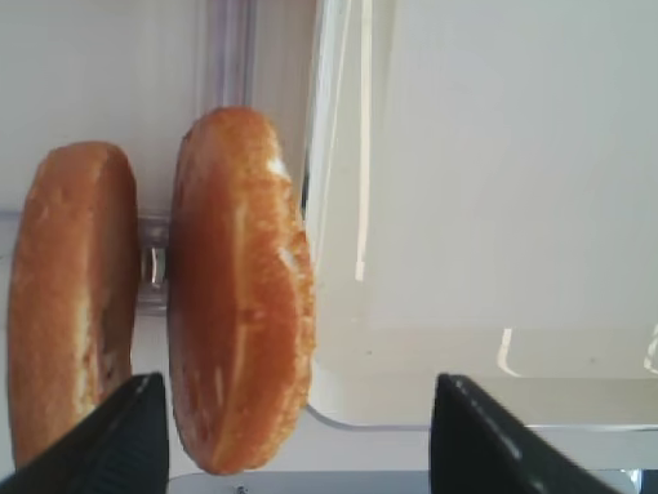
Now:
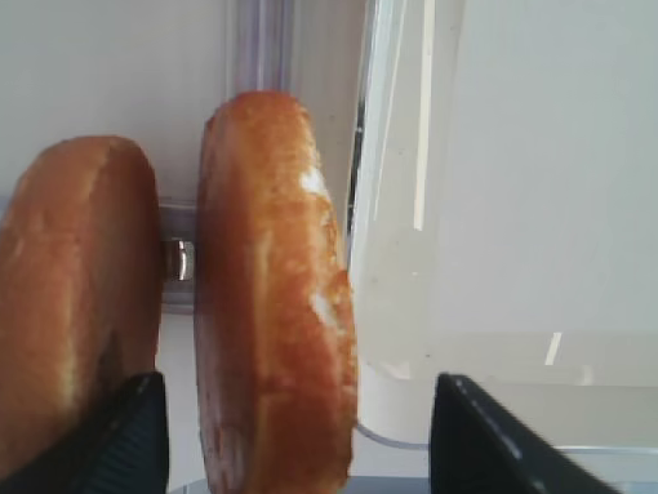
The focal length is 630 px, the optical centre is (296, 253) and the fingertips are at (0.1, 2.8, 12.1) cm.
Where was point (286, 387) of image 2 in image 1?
[259, 318]
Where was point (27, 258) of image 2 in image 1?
[52, 220]
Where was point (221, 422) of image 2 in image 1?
[199, 377]
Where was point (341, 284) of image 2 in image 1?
[300, 241]
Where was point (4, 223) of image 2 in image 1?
[30, 197]
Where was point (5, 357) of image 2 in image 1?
[33, 298]
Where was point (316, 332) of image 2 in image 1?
[282, 274]
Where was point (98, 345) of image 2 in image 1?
[102, 300]
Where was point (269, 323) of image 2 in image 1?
[245, 269]
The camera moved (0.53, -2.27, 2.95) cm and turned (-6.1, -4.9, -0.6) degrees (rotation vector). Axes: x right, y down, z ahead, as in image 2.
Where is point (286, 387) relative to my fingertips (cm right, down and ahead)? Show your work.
Same point in image 1: (259, 318)
Lens distortion: small
With the camera's turn undone = (259, 318) rotated by (6.1, 4.9, 0.6) degrees = (313, 251)
Shift in y = 251 - 387 = -136 px
Pixels from centre = 251 - 253 = -2 px
Depth = (focal length × move down - pixels from centre × move ahead) / shift = (630 × (-2.27) - (-2) × 2.95) / (-136) = (-1430.1 - (-5.9)) / (-136) = -1424.2 / (-136) = 10.5 cm
Right of the camera = (x - centre x) × depth / focal length = (286 - 296) × 10.5 / 630 = -0.2 cm
Down from the camera = (y - centre y) × depth / focal length = (387 - 253) × 10.5 / 630 = 2.2 cm
From the fingertips = (right, down, depth) - fingertips = (-0.2, 2.2, 10.5) - (0.1, 2.8, 12.1) = (-0.3, -0.6, -1.6) cm
Is that point where the fingertips would close? maybe
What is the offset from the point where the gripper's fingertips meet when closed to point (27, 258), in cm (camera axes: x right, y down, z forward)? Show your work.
Same point in image 1: (52, 220)
Lens distortion: small
With the camera's turn undone = (52, 220) rotated by (6.1, 4.9, 0.6) degrees = (110, 152)
Shift in y = 152 - 258 = -106 px
Pixels from centre = 152 - 253 = -101 px
Depth = (focal length × move down - pixels from centre × move ahead) / shift = (630 × (-2.27) - (-101) × 2.95) / (-106) = (-1430.1 - (-297.95)) / (-106) = -1132.15 / (-106) = 10.7 cm
Right of the camera = (x - centre x) × depth / focal length = (27 - 296) × 10.7 / 630 = -4.6 cm
Down from the camera = (y - centre y) × depth / focal length = (258 - 253) × 10.7 / 630 = 0.1 cm
From the fingertips = (right, down, depth) - fingertips = (-4.6, 0.1, 10.7) - (0.1, 2.8, 12.1) = (-4.7, -2.7, -1.4) cm
Is that point where the fingertips would close? no
